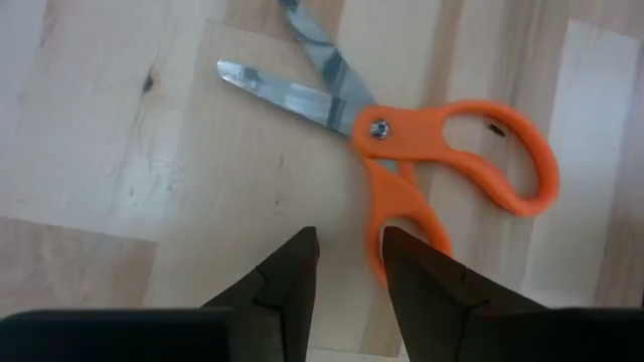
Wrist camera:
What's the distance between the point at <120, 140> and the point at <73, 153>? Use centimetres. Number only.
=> 1.3
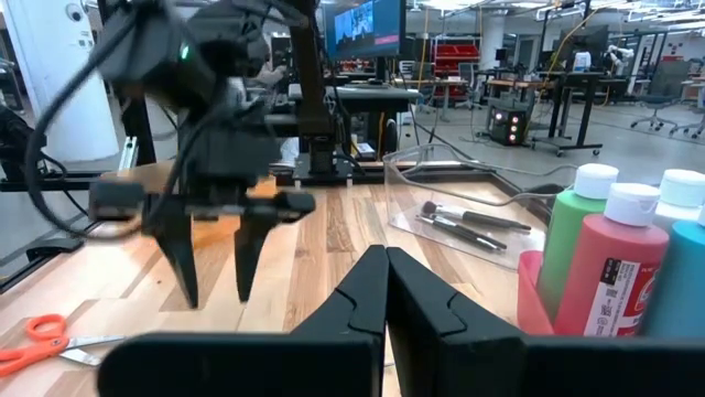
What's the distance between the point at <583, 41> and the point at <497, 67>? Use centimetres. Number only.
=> 94.1
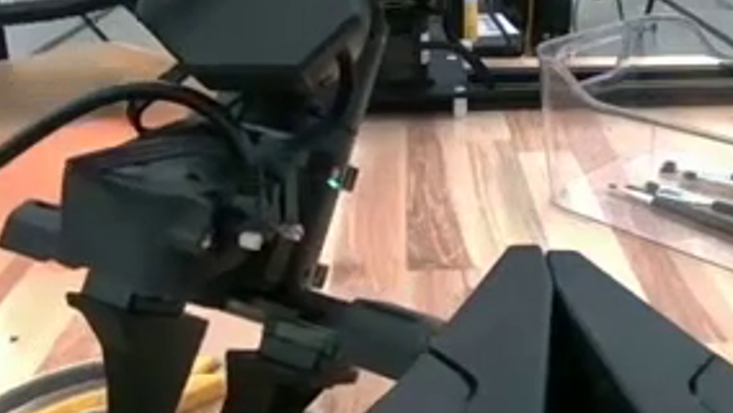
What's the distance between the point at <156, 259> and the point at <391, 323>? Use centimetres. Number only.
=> 7.7
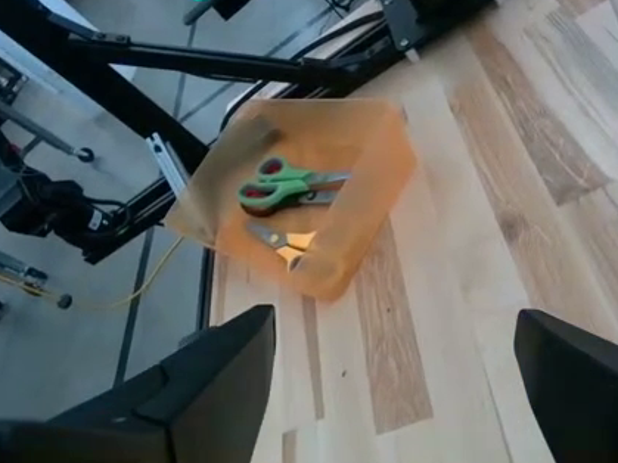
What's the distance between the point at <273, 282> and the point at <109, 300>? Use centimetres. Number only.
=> 229.7
